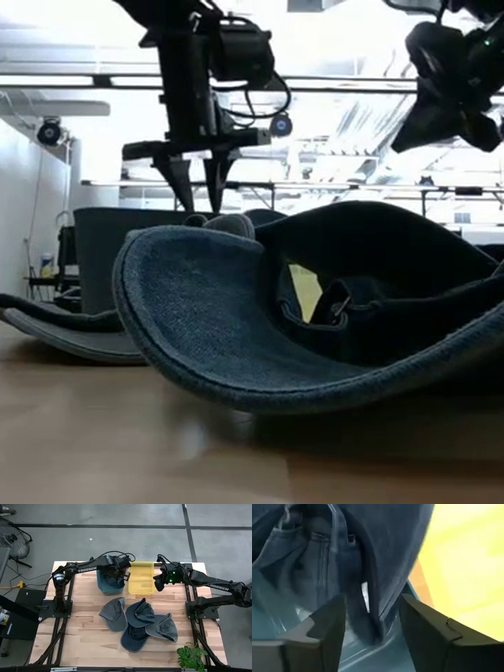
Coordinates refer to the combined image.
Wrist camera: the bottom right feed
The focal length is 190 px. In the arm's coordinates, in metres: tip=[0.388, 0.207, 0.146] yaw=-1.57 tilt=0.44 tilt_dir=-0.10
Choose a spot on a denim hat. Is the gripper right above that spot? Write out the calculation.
Denim hat: at (345, 540)
Going straight down, the gripper lands at: (366, 596)
Offset right in the picture: about -0.020 m
Offset up in the picture: about 0.050 m
Picture right, in the arm's axes = (cos(yaw), sin(yaw)) = (cos(-1.57), sin(-1.57)) = (0.001, -1.000)
Picture up, in the arm's axes = (-sin(yaw), cos(yaw)) = (1.000, 0.001)
Move = offset right * picture right + offset up * picture up = -0.020 * (0.001, -1.000) + 0.050 * (1.000, 0.001) = (0.050, 0.020) m
New position = tip + move = (0.388, 0.207) + (0.050, 0.020) = (0.438, 0.227) m
Length of the move = sqrt(0.050^2 + 0.020^2) = 0.054 m
Lined up (within 0.02 m)? 0.054 >= 0.02, so no
